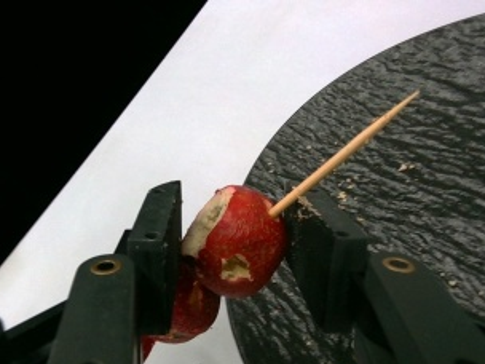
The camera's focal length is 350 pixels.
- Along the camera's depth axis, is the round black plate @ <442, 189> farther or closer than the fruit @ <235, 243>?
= farther
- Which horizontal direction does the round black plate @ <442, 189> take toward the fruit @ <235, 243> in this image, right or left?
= left
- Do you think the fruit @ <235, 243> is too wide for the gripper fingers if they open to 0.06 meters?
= No
